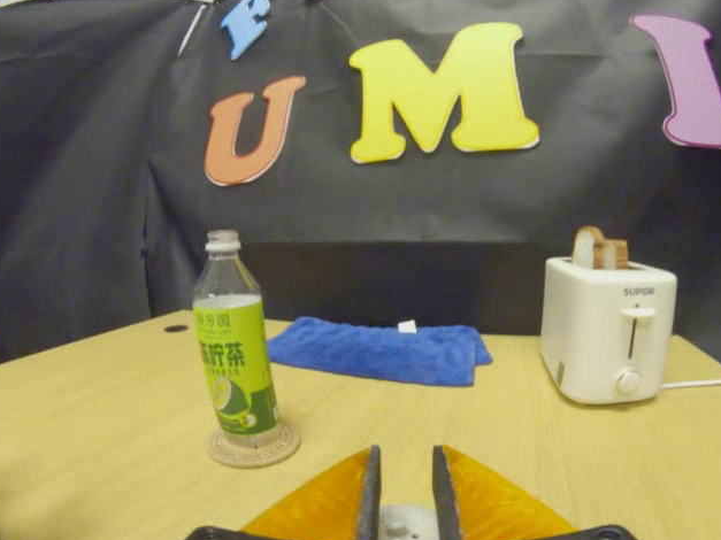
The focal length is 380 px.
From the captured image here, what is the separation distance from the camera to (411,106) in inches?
25.41

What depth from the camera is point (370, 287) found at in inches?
27.95

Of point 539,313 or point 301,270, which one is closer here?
point 539,313

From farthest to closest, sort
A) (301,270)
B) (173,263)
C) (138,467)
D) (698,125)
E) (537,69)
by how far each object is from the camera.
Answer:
(173,263) > (301,270) > (537,69) > (698,125) > (138,467)

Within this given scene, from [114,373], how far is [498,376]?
1.964 ft

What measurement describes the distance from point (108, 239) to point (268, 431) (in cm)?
100.3

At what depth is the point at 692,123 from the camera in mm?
350

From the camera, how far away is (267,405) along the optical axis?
0.955 feet

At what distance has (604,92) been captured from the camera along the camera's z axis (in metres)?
0.446

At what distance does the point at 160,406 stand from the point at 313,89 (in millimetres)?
779

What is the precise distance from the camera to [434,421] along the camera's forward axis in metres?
0.347

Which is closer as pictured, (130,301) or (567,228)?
(567,228)

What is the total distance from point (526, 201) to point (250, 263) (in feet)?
2.024

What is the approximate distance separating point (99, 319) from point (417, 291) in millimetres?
956

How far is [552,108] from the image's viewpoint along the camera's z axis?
0.508 m

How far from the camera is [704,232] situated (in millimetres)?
397

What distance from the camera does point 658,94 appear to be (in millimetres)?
380

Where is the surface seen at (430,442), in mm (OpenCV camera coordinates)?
(61, 184, 303)

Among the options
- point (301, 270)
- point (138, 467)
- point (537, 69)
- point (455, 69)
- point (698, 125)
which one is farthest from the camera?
point (301, 270)

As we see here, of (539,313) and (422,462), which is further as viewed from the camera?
(539,313)

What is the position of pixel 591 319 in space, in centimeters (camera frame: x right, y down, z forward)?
(23.9, 5.7, 32.3)

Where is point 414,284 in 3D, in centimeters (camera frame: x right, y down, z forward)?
(9.9, 3.0, 67.0)

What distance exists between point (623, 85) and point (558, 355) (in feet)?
1.710
